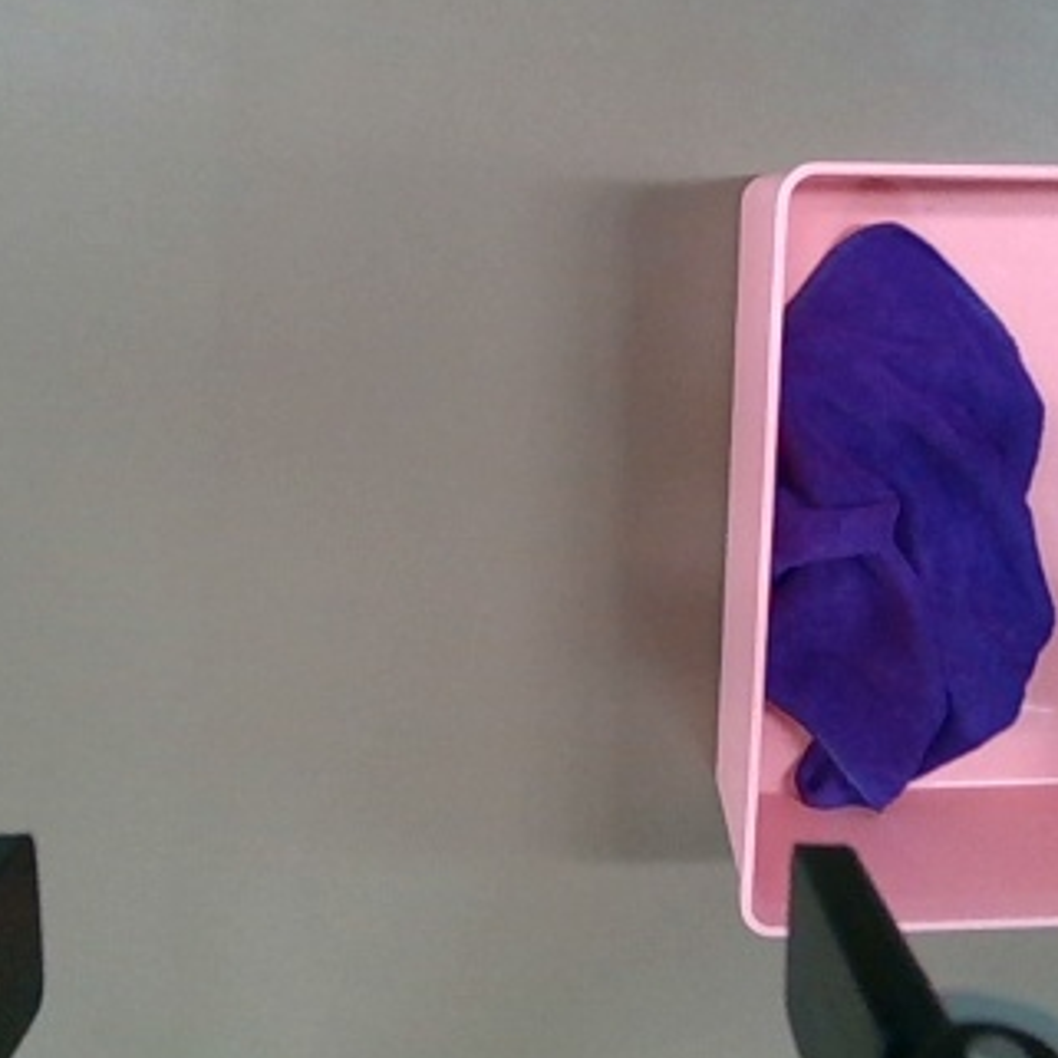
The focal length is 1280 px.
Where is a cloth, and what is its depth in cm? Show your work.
Pixel: (911, 608)
Edges: (911, 232), (911, 779)
Apparent size = 779 - 232 = 547 px
Physical size ≈ 25.1 cm
Depth = focal length * physical size / apparent size = 1280 * 25.1 / 547 = 58.7 cm
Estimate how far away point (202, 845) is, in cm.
62.5
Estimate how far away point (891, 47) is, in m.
0.553
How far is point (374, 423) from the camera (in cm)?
57.9
